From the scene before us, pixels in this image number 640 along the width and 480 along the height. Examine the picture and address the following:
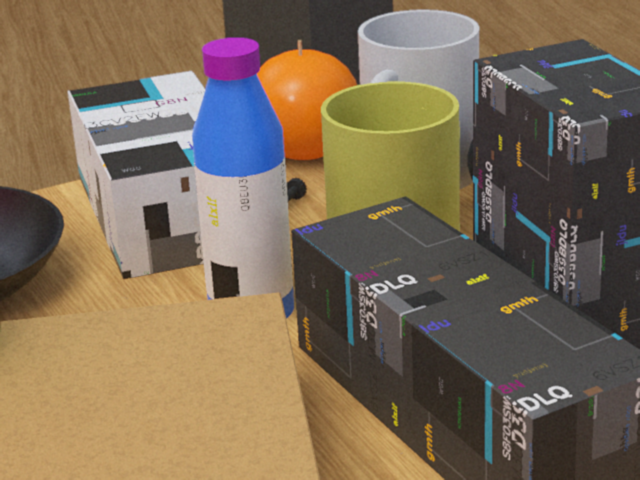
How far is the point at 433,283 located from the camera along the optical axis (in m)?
0.703

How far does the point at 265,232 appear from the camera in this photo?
0.792m

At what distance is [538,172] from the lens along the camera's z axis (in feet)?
2.252

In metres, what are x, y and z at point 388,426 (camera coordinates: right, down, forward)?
(0.034, 0.093, 0.721)

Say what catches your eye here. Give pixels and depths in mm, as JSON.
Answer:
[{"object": "mug", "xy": [392, 154], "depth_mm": 819}, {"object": "bottle", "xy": [241, 179], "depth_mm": 774}]

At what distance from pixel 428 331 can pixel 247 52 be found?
0.626 ft

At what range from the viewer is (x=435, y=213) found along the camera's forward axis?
845 millimetres

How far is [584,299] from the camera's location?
0.688m

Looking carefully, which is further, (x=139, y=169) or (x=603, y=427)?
(x=139, y=169)

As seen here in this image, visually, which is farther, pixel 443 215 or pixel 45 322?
pixel 443 215

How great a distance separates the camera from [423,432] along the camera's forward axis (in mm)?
689

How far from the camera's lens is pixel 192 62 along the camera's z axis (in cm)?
338.0

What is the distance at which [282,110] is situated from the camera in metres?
0.981

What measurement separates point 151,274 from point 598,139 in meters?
0.331

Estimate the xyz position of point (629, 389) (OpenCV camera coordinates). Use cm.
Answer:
(13.3, 6.4, 62.0)

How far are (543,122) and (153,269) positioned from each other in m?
0.302

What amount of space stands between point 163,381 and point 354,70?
1.619 m

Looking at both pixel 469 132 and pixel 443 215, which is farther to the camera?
pixel 469 132
